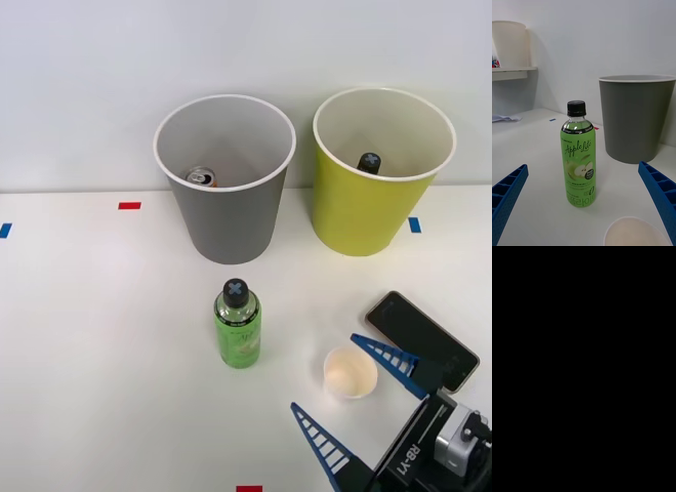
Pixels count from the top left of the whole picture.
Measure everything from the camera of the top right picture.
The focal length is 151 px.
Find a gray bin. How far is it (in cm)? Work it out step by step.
Location: (635, 115)
Edge pixels: (602, 120), (665, 119)
Apparent size = √((665 − 602)² + (120 − 119)²) = 63 px
Actual size ≈ 16.6 cm
Depth = focal length × actual size / apparent size = 151 × 16.6 / 63 = 39.8 cm
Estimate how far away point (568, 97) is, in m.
0.809
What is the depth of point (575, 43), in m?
0.665
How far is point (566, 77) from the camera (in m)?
0.775
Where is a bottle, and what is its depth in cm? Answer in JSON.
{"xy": [579, 154], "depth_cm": 25.2}
